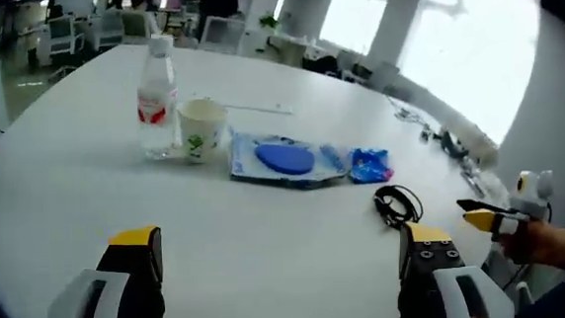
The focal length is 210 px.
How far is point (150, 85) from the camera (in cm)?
22.0
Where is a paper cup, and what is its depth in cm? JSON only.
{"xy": [201, 118], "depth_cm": 28.0}
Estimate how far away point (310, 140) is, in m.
0.46
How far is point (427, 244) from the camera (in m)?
0.08
